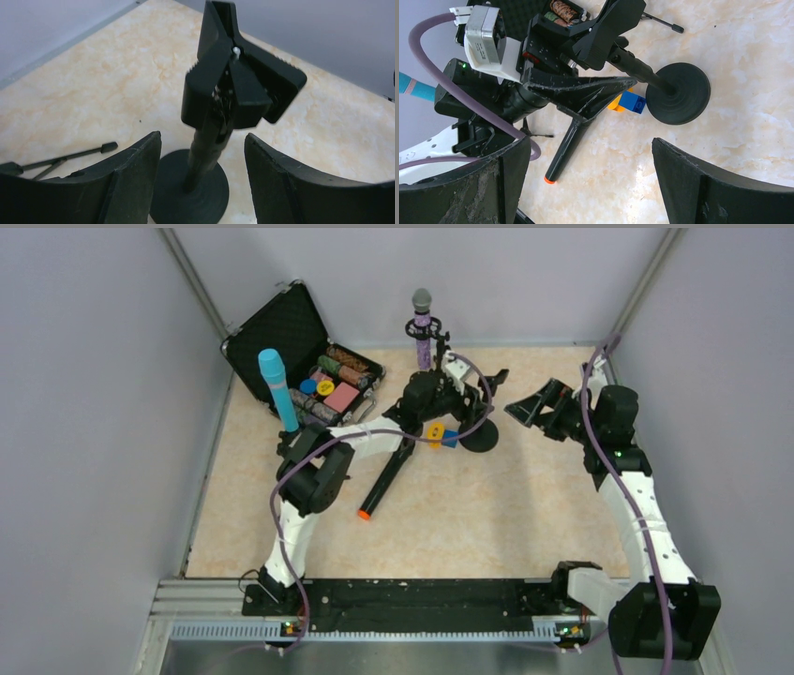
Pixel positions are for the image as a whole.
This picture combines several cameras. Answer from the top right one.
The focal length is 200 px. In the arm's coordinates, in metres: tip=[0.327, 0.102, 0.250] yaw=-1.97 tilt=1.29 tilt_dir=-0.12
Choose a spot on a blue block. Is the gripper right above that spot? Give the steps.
Blue block: pixel (632, 101)
Where the gripper would land: (695, 160)
Offset right in the picture ≈ -0.087 m
Offset up in the picture ≈ 0.109 m
Picture right, in the arm's axes = (cos(yaw), sin(yaw)) = (cos(-1.97), sin(-1.97)) = (-0.389, -0.921)
Picture up, in the arm's axes = (-sin(yaw), cos(yaw)) = (0.921, -0.389)
Move = offset right × picture right + offset up × picture up = -0.087 × (-0.389, -0.921) + 0.109 × (0.921, -0.389) = (0.134, 0.038) m
Target = tip + move = (0.327, 0.102) + (0.134, 0.038) = (0.461, 0.140) m
Length of the move = √(0.134² + 0.038²) = 0.139 m
Lined up (within 0.02 m)? 0.139 ≥ 0.02, so no
